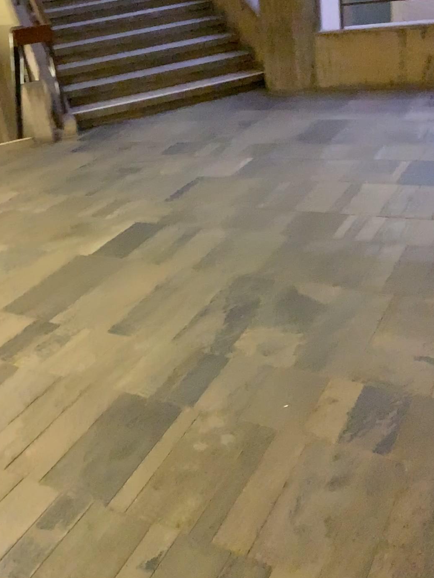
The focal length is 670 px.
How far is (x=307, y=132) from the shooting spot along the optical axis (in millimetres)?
4867

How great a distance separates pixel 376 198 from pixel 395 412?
70.5 inches

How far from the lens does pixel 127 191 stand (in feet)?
13.9

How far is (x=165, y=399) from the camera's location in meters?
2.30

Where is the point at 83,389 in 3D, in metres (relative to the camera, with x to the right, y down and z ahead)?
(-0.48, 0.36, 2.40)

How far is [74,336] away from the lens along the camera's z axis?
2.75 metres

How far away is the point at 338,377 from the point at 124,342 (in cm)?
86

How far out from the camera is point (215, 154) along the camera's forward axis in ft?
15.3

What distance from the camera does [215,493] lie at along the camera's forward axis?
1.89 metres

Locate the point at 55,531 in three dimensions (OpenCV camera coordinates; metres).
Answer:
(-0.44, 0.66, 1.84)

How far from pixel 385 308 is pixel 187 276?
3.01 feet

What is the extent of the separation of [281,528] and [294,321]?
3.34 ft

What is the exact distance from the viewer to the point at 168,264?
3231 mm

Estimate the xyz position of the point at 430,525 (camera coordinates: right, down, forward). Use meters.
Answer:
(0.52, 0.58, 1.72)

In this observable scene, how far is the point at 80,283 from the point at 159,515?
1551 millimetres

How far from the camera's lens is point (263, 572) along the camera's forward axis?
166cm

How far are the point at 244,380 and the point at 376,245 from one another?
3.78 ft

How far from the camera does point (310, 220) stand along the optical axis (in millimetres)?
3488
